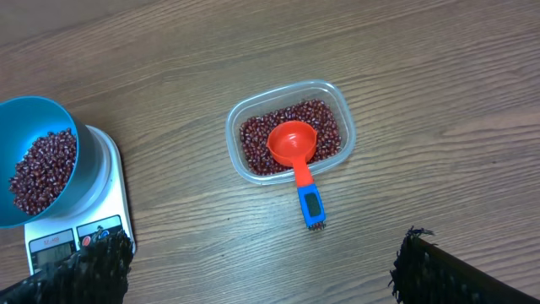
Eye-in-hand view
the blue grip at pixel [312, 206] or the bowl at pixel [282, 97] closer to fingers
Reply in plain English.

It's the blue grip that's closer.

How far is the orange scoop at pixel [291, 143] laterally from where the fingertips are? Reply in plain English.

From here, 3 centimeters right.

How far does the hand need to go straight ahead to be even with the orange scoop at pixel [291, 143]? Reply in plain English.

Estimated 28 centimeters.

